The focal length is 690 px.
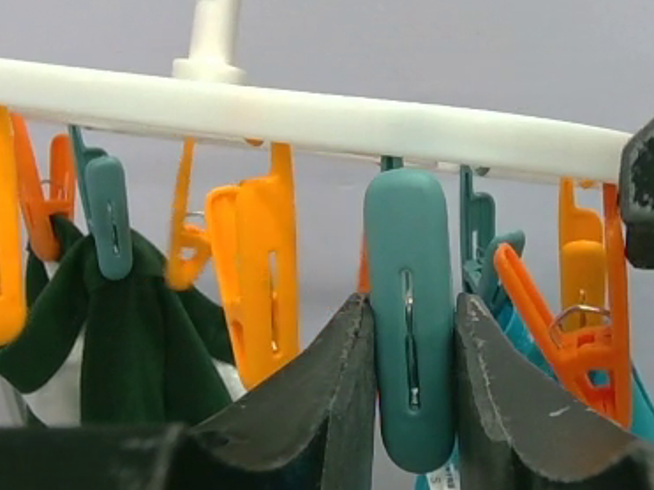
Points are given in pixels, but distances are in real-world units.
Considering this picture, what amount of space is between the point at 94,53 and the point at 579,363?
558 millimetres

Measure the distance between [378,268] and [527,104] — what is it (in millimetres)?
432

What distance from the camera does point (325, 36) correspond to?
1.807 feet

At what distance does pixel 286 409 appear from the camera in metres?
0.09

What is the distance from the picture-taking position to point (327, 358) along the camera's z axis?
10.8cm

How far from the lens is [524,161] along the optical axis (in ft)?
0.47

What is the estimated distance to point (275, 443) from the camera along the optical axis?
0.249ft

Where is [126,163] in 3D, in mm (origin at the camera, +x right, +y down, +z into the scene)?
(-188, -78, 676)

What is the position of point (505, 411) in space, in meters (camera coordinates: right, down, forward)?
(0.022, 0.021, 0.085)

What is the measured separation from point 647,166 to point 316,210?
51.7 cm

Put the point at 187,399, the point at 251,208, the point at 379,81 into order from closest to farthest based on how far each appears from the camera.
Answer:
the point at 251,208
the point at 187,399
the point at 379,81

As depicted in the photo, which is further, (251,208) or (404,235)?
(251,208)

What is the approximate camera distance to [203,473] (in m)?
0.04

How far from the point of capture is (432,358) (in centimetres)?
12.9

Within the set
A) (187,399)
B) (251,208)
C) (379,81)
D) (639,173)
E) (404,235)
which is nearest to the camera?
(639,173)

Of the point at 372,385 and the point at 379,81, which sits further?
the point at 379,81

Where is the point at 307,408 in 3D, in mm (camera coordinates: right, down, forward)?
(-2, 21, 89)

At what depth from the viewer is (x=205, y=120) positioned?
17.0 cm

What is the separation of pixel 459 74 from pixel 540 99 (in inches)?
2.59

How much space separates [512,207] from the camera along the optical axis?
21.65 inches

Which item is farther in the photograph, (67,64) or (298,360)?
(67,64)

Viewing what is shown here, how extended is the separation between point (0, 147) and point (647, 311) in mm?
488

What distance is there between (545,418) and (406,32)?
486 mm
